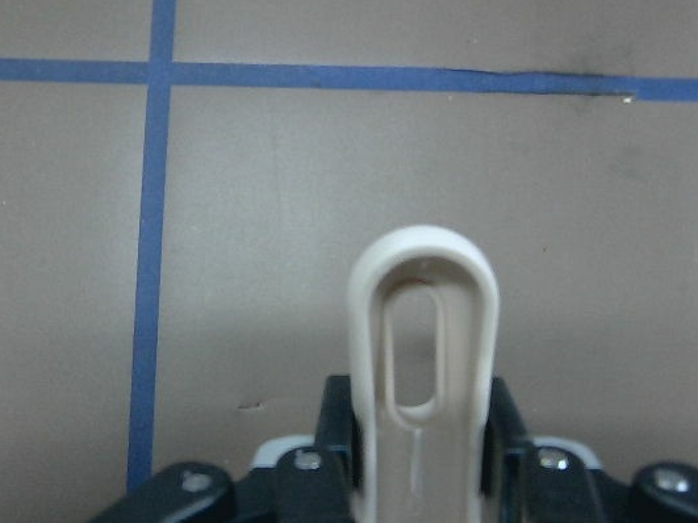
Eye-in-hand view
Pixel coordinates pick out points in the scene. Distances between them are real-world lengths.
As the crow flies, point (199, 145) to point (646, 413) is 8.5 in.
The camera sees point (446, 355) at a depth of 5.6 in.
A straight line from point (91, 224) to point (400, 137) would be 5.4 in long.
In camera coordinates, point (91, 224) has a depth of 10.4 in.
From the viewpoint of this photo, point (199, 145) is 10.4 in away.
